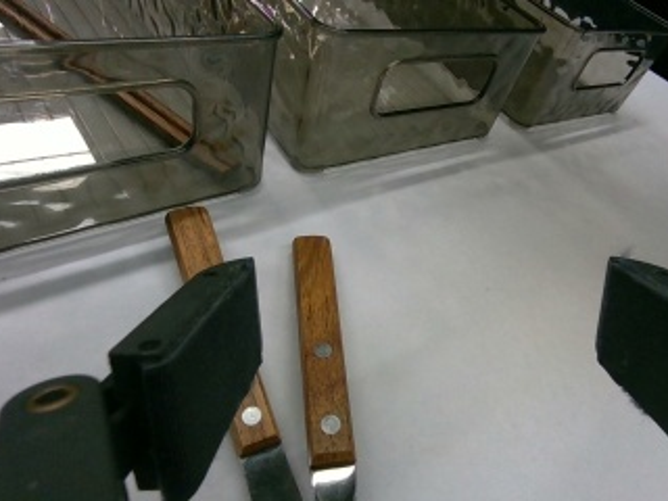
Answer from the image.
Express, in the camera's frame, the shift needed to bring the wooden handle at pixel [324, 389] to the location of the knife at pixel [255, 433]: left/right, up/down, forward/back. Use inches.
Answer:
0.8 to the left, 0.5 down, 0.2 back
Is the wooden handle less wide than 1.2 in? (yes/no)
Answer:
yes
